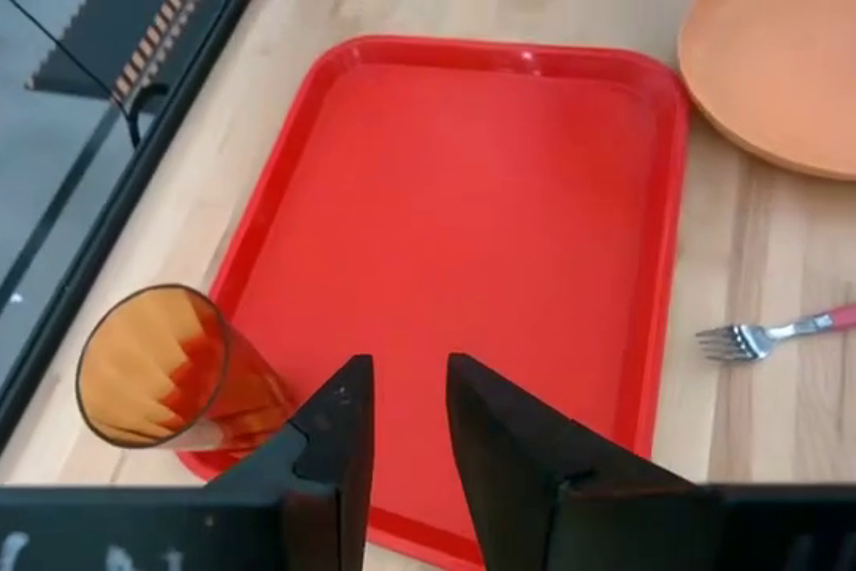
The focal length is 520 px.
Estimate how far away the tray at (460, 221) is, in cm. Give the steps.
Physical size ≈ 35.5 cm
Edge pixels: (219, 274), (665, 324)
Size in pixels = sqrt((665 - 219)^2 + (324 - 274)^2) = 449 px
Depth = focal length * physical size / size in pixels = 520 * 35.5 / 449 = 41.1 cm
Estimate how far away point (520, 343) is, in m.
0.397
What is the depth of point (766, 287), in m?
0.374
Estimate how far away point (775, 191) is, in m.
0.400
